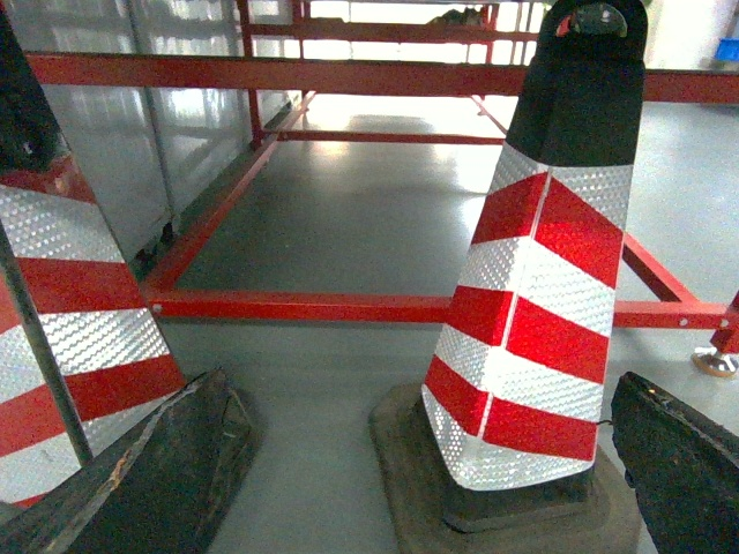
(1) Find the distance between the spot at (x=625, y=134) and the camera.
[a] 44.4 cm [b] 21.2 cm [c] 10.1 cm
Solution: [a]
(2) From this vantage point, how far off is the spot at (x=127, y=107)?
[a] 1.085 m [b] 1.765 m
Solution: [a]
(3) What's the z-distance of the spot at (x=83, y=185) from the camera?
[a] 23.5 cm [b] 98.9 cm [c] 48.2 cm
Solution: [c]
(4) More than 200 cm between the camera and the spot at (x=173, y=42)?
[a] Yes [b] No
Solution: [b]
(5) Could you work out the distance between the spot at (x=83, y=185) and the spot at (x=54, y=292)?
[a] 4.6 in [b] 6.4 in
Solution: [a]
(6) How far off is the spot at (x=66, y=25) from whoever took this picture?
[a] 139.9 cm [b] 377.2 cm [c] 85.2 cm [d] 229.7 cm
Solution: [c]
